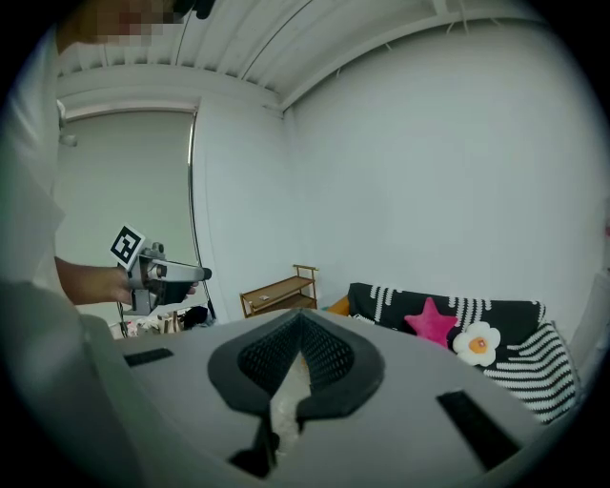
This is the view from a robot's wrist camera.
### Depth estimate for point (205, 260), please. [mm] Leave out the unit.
1062

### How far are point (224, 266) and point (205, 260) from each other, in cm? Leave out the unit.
17.2

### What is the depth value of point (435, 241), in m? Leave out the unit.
0.793

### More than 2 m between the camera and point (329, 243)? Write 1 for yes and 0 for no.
0

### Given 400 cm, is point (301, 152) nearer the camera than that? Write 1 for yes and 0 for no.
1

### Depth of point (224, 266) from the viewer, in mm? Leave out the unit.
1168

